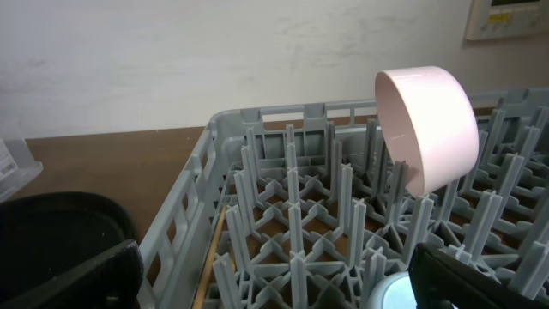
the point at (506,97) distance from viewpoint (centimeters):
40.1
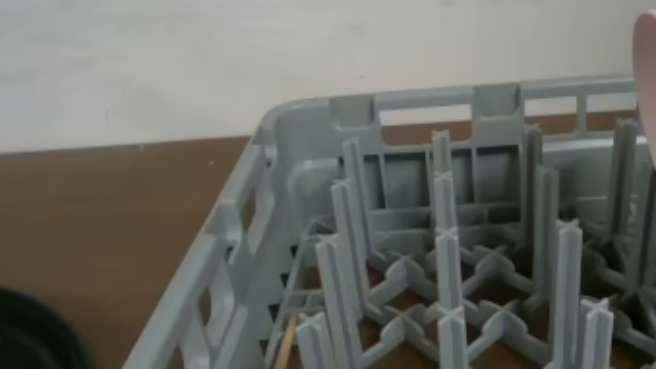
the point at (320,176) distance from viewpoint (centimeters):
45.0
